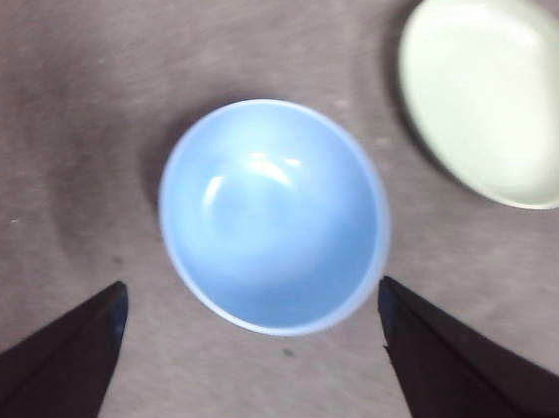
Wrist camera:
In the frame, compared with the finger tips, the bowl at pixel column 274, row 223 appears higher.
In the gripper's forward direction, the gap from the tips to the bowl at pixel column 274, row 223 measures 17.0cm.
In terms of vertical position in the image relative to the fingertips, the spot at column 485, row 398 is further down.
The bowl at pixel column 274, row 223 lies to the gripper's right.
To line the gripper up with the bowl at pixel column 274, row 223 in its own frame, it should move 1.2cm to the right and 6.1cm down.
